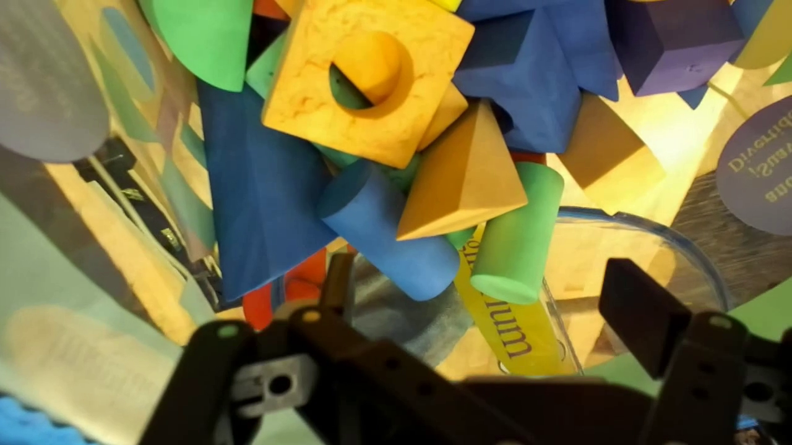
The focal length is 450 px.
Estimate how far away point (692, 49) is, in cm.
21.1
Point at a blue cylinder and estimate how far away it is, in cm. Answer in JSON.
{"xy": [361, 203], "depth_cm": 21.5}
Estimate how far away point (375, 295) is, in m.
0.496
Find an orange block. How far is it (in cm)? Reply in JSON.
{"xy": [466, 190], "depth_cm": 20.2}
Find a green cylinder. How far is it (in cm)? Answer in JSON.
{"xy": [507, 275], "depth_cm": 23.9}
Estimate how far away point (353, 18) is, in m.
0.187
